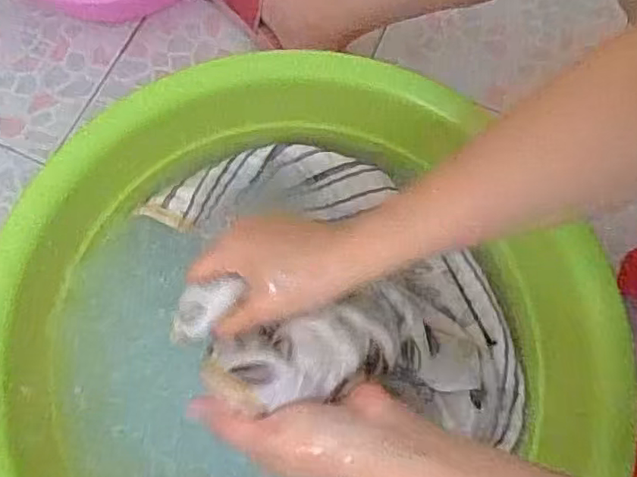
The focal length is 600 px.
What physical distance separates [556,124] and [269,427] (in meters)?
0.244

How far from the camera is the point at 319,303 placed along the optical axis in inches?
16.04

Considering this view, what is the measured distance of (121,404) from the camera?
50.7cm

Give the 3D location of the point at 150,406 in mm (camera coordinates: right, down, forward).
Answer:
(-141, 139, 509)

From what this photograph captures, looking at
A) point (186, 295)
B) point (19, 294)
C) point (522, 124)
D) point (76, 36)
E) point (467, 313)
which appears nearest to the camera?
point (522, 124)

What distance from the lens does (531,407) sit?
0.535m

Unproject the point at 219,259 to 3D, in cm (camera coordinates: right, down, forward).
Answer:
(-6.9, 1.3, 41.3)

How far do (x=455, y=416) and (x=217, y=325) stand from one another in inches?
9.20

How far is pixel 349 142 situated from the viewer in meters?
0.592

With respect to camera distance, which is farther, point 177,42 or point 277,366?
point 177,42

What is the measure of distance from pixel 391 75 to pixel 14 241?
0.356 metres

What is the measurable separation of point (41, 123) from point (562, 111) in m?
0.588

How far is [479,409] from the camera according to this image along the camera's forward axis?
1.725 ft

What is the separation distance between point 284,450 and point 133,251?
0.249m

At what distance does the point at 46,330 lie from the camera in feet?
1.613

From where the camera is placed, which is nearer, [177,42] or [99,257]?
[99,257]

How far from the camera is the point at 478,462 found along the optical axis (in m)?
0.352

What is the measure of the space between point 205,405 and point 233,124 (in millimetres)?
276

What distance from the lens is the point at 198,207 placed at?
1.824ft

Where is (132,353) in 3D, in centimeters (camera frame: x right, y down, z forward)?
(-16.2, 9.8, 52.1)

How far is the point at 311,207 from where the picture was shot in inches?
23.07

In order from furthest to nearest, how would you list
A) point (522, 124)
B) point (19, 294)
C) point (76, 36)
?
point (76, 36) > point (19, 294) > point (522, 124)

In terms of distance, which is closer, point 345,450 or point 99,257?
point 345,450
